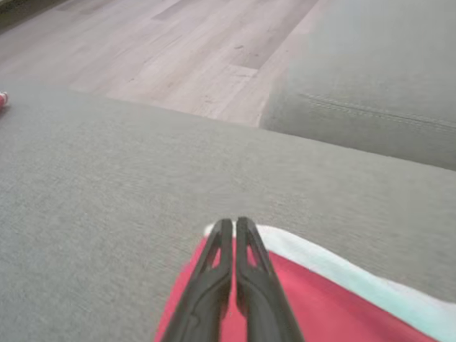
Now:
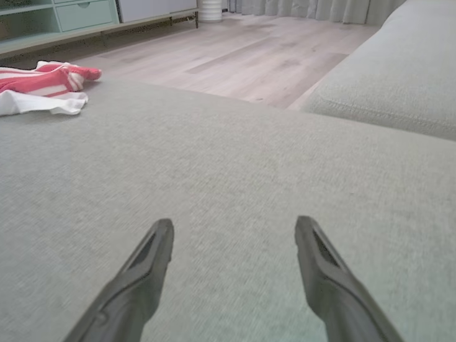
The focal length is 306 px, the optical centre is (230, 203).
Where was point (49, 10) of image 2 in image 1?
out of view
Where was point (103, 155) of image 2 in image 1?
out of view
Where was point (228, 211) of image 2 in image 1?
out of view
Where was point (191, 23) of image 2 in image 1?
out of view
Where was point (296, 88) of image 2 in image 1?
[281, 27]
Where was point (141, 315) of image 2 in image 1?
on the gripper
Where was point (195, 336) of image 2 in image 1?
out of view
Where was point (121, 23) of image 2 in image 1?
out of view
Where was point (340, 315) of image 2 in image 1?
on the gripper
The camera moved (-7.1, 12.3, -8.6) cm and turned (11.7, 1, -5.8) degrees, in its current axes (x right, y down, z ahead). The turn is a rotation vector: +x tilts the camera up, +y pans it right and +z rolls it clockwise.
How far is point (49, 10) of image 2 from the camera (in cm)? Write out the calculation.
Same point in image 1: out of view, so can't triangulate
Estimated depth: about 175.3 cm
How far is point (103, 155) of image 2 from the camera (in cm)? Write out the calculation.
Same point in image 1: out of view, so can't triangulate
Estimated depth: about 26.9 cm
